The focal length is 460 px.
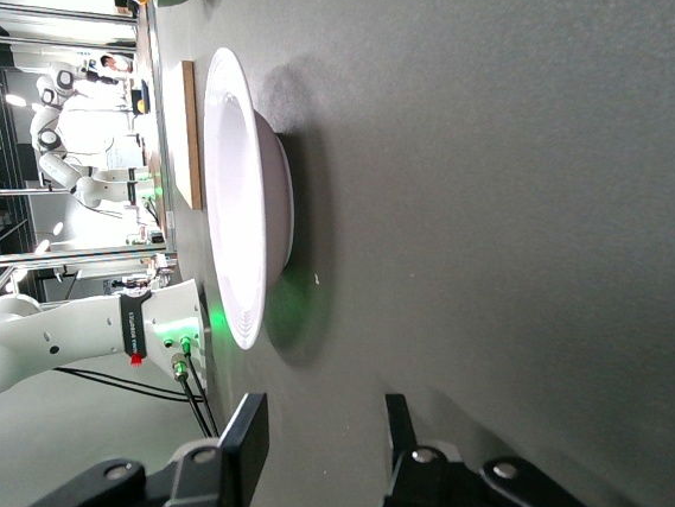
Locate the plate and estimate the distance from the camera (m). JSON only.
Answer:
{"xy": [243, 202], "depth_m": 0.402}

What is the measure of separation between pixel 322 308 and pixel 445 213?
5.37 inches

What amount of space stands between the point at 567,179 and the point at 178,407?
3.102 ft

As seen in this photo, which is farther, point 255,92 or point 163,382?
point 163,382

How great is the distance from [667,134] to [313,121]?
0.653 ft

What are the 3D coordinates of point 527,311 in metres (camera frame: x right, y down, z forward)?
(0.054, 0.017, 0.130)

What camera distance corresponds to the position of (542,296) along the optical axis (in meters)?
0.125

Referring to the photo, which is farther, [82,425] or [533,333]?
[82,425]

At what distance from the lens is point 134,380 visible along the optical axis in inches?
37.90

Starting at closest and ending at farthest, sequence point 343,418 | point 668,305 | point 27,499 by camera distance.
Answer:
point 668,305
point 343,418
point 27,499

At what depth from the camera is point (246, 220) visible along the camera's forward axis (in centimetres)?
39.9

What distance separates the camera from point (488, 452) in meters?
0.150

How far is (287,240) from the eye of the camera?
1.015 feet

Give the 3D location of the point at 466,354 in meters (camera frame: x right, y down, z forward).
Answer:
(0.044, 0.035, 0.156)

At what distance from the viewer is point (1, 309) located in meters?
0.804

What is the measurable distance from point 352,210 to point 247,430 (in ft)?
0.406

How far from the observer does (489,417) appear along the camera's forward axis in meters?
0.149

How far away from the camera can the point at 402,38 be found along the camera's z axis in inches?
6.92
